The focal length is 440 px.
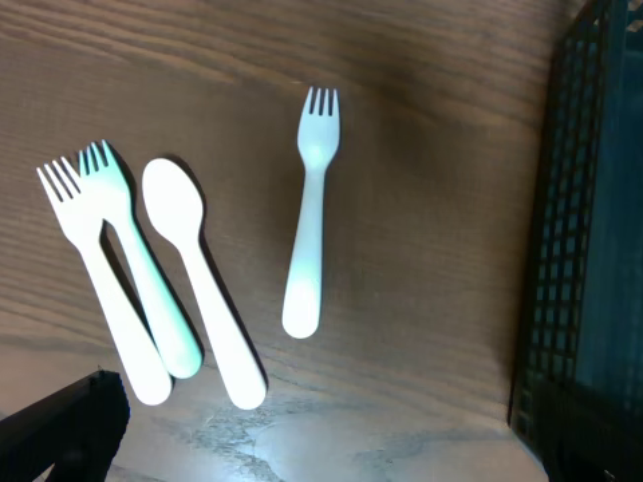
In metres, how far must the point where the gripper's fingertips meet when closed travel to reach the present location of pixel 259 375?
0.174

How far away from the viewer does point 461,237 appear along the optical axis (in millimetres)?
276

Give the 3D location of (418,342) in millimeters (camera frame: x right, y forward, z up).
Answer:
(59, 266, -62)

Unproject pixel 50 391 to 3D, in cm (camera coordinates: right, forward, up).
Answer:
(-16.4, 26.0, -9.1)

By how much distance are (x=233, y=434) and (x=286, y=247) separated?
0.382ft

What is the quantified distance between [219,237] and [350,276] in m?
0.086

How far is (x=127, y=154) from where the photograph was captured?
11.04 inches

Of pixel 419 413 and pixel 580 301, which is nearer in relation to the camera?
pixel 580 301

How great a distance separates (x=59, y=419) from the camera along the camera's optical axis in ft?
0.250

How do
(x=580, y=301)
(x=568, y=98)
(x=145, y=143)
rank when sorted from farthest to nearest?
(x=145, y=143) > (x=568, y=98) > (x=580, y=301)

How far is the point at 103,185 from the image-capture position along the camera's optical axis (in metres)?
0.266

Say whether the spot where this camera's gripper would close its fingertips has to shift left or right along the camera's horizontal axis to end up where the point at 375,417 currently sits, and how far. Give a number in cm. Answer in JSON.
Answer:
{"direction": "right", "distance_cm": 3.3}

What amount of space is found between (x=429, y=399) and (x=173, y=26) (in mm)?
295

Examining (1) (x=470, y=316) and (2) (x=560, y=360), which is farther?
(1) (x=470, y=316)

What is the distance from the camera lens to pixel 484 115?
28.7 cm

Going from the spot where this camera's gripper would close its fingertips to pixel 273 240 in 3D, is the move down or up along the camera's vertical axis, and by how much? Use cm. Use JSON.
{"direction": "up", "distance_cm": 3.4}

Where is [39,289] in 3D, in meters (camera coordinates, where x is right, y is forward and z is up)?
(-0.175, 0.268, -0.030)

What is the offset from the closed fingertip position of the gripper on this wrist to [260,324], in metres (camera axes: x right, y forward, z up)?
(-0.037, 0.172, -0.017)

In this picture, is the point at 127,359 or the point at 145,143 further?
the point at 145,143

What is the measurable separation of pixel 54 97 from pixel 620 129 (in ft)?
1.227

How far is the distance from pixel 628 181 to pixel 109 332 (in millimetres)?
342

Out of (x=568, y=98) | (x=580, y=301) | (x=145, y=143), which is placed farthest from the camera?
(x=145, y=143)

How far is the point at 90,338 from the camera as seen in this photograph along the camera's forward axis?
0.868 feet

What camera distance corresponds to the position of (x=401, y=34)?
294 millimetres

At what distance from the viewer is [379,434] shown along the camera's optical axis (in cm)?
25.9

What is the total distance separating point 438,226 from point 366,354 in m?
0.092

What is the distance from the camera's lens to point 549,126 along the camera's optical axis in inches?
10.80
